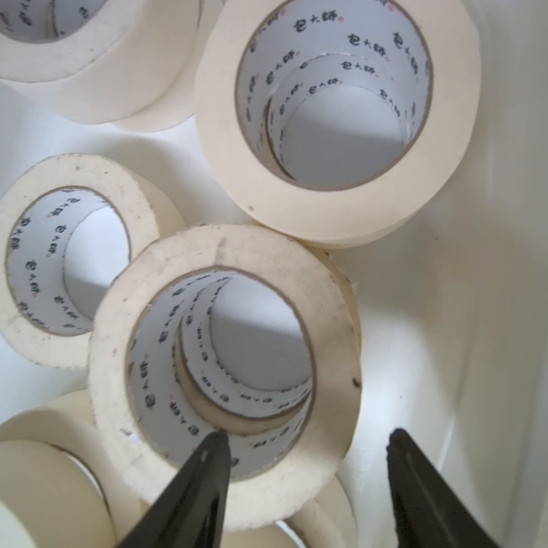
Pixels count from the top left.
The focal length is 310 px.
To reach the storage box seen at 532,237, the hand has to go right.
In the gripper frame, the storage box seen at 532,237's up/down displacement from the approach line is 4.8cm up.
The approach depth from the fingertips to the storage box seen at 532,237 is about 4.5cm.
